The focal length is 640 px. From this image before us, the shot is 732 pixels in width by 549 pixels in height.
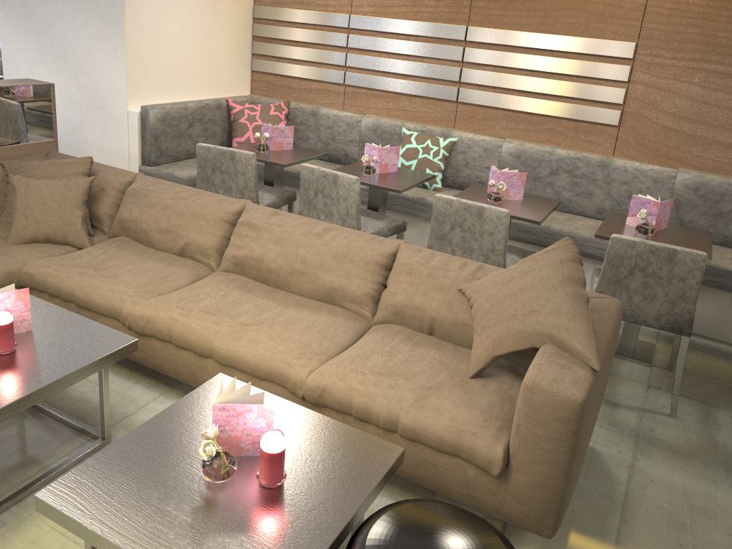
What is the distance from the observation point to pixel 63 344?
2137 mm

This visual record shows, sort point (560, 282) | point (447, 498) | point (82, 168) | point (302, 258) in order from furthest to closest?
point (82, 168) > point (302, 258) > point (447, 498) > point (560, 282)

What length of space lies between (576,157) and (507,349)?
222 cm

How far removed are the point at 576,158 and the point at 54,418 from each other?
3.16 meters

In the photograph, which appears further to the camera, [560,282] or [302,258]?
[302,258]

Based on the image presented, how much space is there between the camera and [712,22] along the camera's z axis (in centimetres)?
351

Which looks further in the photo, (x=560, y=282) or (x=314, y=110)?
(x=314, y=110)

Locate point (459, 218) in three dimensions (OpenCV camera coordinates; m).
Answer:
(0.44, -0.27, 3.00)

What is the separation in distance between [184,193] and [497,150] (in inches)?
82.8

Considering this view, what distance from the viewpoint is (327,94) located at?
15.7 ft

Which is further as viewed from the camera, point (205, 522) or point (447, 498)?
point (447, 498)

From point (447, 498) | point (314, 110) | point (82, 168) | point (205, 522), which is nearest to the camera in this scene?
point (205, 522)

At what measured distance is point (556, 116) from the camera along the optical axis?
13.3ft

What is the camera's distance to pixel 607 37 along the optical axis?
12.4 feet

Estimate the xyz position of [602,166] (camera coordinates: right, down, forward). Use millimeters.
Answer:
(1452, -664, 3859)

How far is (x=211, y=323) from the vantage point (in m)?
2.40

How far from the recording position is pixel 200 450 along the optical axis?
1.57m

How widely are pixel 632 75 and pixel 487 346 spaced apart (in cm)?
249

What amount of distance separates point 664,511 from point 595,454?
32 cm

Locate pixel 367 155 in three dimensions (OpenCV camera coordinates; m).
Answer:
(0.01, -0.69, 3.64)

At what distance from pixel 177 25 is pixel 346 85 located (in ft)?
4.14

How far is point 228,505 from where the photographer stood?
1.55 m

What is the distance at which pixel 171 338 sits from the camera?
7.92ft
